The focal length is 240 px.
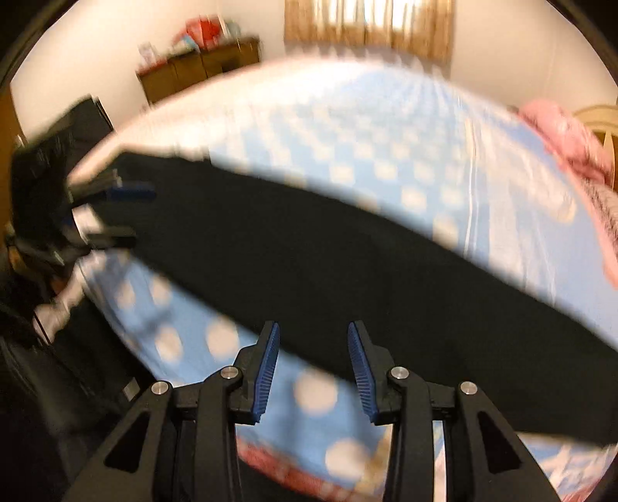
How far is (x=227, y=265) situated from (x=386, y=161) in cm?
24.4

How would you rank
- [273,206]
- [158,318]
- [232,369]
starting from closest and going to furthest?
[232,369] < [158,318] < [273,206]

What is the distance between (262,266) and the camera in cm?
19.6

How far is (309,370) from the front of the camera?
0.510 ft

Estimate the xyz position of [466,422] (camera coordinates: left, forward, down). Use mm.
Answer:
(-46, 48, 47)

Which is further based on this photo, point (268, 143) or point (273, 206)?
point (268, 143)

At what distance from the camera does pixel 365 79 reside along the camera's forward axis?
61.1cm

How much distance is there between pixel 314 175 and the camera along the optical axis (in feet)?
0.890

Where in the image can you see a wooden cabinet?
(197, 67)

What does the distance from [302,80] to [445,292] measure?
75.5 cm

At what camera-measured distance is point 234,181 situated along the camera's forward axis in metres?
0.259

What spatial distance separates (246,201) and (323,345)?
0.539 ft

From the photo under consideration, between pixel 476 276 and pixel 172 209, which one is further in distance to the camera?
pixel 172 209

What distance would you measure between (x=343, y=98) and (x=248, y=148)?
1.030ft

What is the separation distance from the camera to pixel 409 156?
0.301 m

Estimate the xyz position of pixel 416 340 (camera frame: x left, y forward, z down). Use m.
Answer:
(-0.076, 0.154, 0.054)

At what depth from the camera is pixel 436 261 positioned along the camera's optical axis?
0.190 m

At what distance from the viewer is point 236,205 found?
0.235 meters
